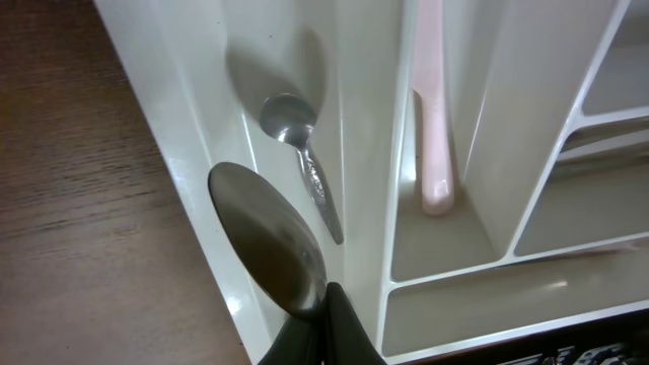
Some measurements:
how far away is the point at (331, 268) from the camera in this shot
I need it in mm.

256 millimetres

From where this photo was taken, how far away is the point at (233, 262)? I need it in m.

0.167 metres

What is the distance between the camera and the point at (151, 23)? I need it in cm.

10.1 centimetres

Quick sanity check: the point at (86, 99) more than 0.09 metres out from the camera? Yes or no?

yes

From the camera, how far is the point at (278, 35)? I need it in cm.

14.8 centimetres

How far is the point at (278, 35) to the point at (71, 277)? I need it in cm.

20.5 centimetres

